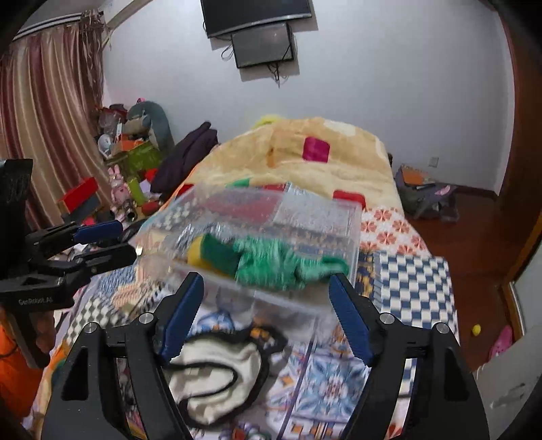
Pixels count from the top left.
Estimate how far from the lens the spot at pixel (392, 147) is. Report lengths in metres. About 1.239 m from the camera.
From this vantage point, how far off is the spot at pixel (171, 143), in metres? It's 1.646 m away.
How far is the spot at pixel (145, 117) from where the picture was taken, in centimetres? 138.1 cm.
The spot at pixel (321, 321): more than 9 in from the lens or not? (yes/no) No
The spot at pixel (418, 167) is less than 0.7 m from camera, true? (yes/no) No
